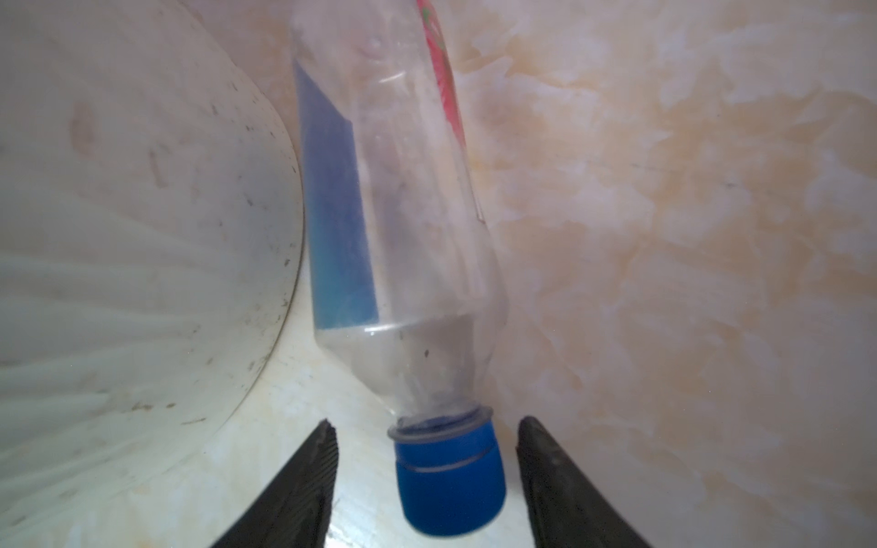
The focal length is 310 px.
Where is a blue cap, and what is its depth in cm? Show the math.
Pixel: (449, 463)
Edges: (398, 485), (502, 464)
Size in the image = √((502 - 398)² + (485 - 464)²) = 106 px
Physical size ≈ 2.8 cm
Depth = focal length · physical size / size in the image = 310 · 2.8 / 106 = 8.2 cm
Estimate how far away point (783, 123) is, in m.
0.109
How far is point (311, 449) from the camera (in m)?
0.080
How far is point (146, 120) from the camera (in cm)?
7.8
